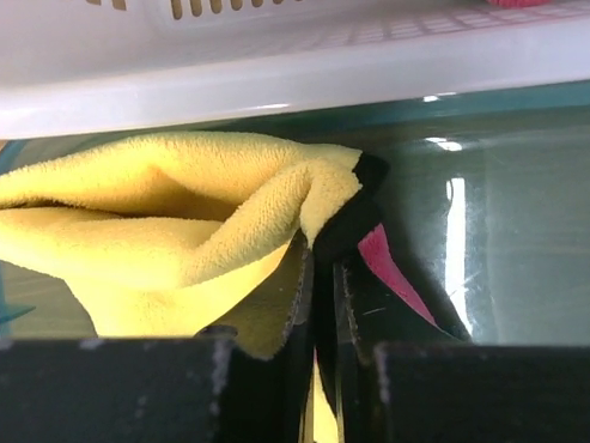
Q1. what depth is the yellow towel @ x=152, y=220 at
Measure in m.
A1. 0.146 metres

Q2. I'm trying to figure out if the teal tub @ x=559, y=232 or the white lattice basket @ x=296, y=64 is closer to the camera. Which?
A2. the white lattice basket

Q3. What distance separates point x=156, y=95 from the camera? Measure in m.
A3. 0.127 metres

Q4. Which is the far one, point x=423, y=284 or point x=217, y=183?
A4. point x=423, y=284

Q5. Report the depth value at point x=95, y=23. Measure in m.
A5. 0.183 metres

Q6. From where this photo was taken, how far away is point x=54, y=316? Measure in m.
A6. 0.261 metres

Q7. Estimate how far from the lens point x=521, y=284 is. Measure in m.
A7. 0.204 metres

